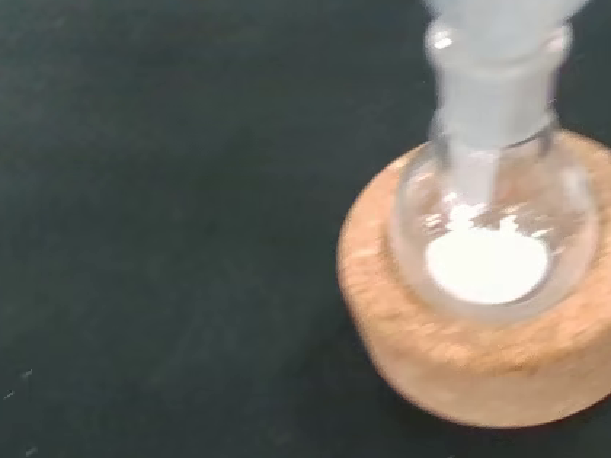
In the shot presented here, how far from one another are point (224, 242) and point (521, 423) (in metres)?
0.11

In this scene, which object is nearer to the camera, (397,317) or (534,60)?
(534,60)

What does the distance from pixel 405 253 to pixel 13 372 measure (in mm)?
129

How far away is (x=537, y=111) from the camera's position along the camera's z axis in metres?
0.18

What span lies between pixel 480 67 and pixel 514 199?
4.3 centimetres

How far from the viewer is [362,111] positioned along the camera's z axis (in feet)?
1.00

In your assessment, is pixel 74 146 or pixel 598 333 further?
pixel 74 146

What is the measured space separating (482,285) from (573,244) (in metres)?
0.02

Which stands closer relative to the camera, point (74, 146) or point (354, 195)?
point (354, 195)

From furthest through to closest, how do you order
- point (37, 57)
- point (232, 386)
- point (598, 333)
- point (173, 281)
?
point (37, 57)
point (173, 281)
point (232, 386)
point (598, 333)

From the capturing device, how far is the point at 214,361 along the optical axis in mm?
254

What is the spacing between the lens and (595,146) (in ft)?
0.75

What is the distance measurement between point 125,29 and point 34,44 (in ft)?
0.13

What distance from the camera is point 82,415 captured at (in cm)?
25.4

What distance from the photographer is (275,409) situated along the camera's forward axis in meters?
0.24

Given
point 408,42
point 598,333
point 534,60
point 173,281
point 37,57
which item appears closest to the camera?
point 534,60

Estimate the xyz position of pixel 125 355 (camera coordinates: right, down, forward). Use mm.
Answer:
(-53, 37, 264)

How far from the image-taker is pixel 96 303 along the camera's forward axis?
28.0 cm

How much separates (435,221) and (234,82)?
0.15 m

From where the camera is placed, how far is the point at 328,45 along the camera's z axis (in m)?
0.33

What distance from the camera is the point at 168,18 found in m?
0.37

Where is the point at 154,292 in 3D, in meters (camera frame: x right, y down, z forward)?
(-0.046, 0.020, 0.277)

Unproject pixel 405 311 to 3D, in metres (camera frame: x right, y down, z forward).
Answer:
(0.024, 0.020, 0.210)
